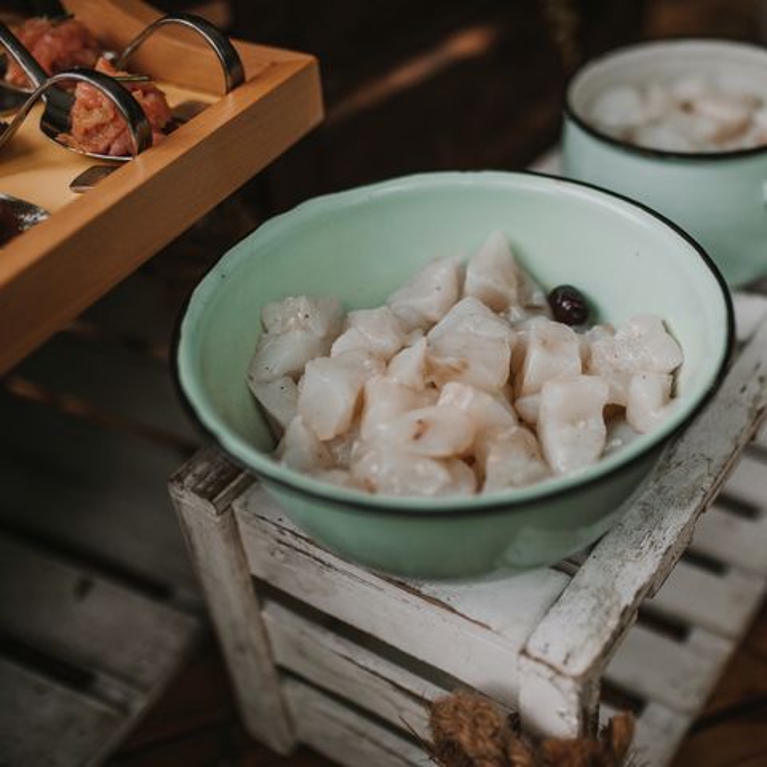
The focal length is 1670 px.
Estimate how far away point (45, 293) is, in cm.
71.1
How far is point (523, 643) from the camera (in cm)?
76.3
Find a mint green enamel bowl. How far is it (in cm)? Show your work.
Location: (377, 267)
Opposite edges: (181, 387), (732, 320)
Apparent size = √((732 - 181)² + (387 - 320)²) = 555 px
True size ≈ 26.4 cm
Distance = focal length · true size / apparent size = 1670 · 26.4 / 555 = 79.4 cm
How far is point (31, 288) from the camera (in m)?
0.702
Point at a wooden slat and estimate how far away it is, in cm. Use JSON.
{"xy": [705, 451], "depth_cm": 83.9}
